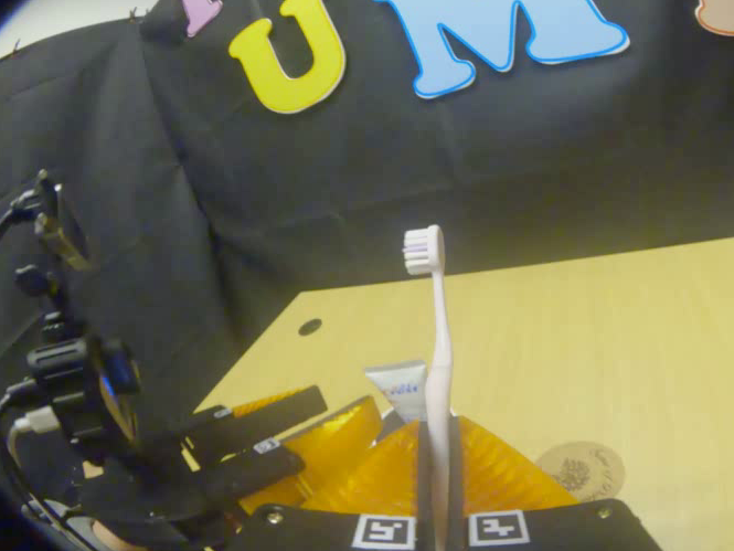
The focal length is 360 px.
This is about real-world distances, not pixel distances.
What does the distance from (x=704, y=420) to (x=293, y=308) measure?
788 mm

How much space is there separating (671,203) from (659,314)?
21.3 cm

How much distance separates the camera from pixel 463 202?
59.7cm

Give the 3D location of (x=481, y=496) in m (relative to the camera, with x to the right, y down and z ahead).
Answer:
(0.028, 0.071, 0.078)

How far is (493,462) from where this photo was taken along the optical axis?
0.10 m

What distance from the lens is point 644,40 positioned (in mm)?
261

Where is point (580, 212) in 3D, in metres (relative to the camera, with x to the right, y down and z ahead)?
(0.336, -0.117, 0.487)

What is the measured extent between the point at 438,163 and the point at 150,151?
0.83m

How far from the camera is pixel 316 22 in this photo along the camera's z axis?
0.53m

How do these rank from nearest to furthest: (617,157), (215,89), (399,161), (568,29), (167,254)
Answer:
(568,29) < (617,157) < (399,161) < (215,89) < (167,254)

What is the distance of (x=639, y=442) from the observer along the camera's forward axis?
0.707 ft

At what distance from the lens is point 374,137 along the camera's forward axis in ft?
2.02

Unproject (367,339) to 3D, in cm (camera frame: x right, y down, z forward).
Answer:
(-0.2, 11.8, 57.4)

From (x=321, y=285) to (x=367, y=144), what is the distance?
436mm

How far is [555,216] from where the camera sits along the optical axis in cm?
51.7

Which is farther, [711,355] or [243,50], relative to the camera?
[243,50]

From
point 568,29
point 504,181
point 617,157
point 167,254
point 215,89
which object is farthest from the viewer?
point 167,254

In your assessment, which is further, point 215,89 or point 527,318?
point 215,89

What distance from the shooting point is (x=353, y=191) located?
706mm

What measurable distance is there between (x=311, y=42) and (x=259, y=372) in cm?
71.3

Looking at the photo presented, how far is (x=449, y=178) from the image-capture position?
0.58 metres

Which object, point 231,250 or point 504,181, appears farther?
point 231,250

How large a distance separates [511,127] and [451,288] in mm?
330
